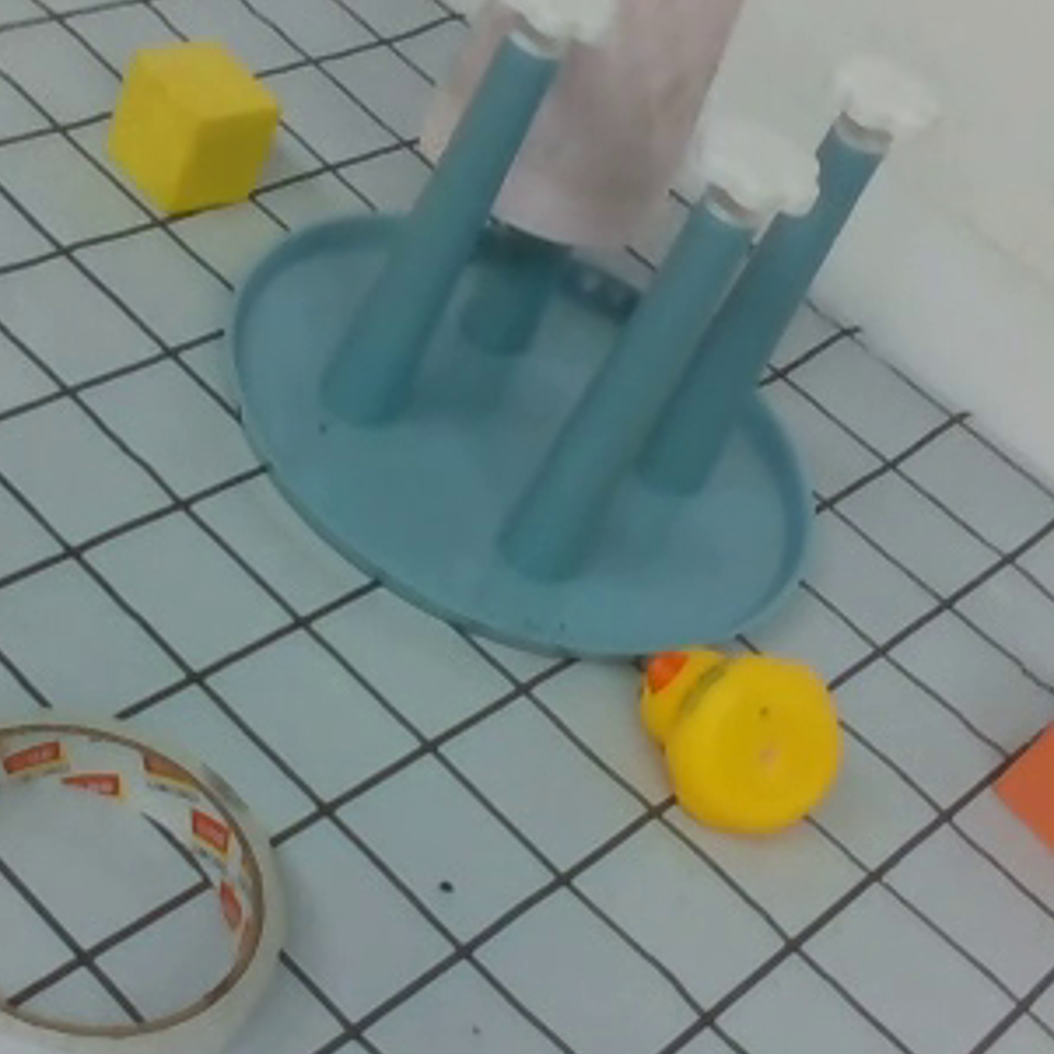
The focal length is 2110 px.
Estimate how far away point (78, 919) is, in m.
0.475
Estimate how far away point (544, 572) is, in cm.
59.2
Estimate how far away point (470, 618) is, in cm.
57.1
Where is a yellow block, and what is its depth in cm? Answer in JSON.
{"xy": [190, 131], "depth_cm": 65.0}
